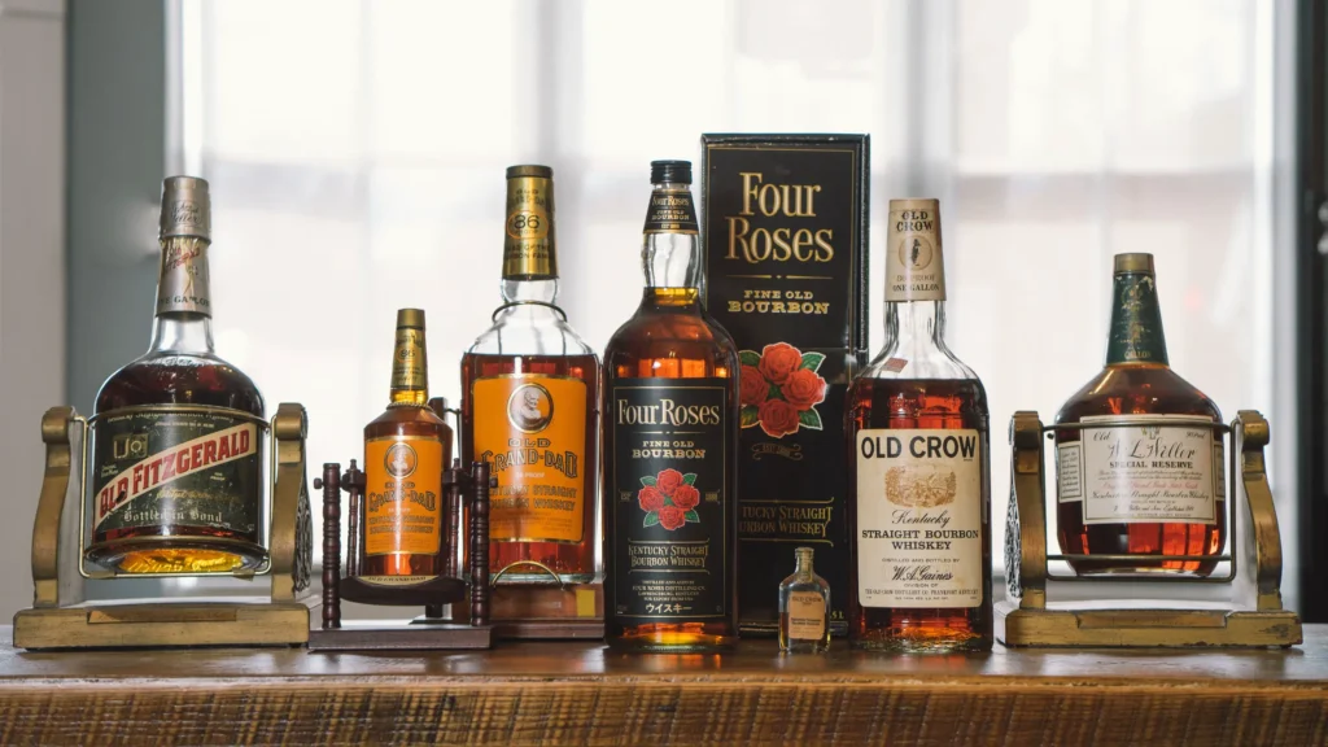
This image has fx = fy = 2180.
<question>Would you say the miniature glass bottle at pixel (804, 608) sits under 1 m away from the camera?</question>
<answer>No.</answer>
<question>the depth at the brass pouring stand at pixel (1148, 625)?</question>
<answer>The camera is 1.69 m from the brass pouring stand at pixel (1148, 625).</answer>
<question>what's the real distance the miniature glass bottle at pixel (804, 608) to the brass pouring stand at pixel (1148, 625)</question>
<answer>Roughly 0.27 m in a straight line.</answer>
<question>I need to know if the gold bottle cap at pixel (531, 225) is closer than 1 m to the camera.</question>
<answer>No.</answer>
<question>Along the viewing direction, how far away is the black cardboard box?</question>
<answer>The depth is 1.80 m.</answer>
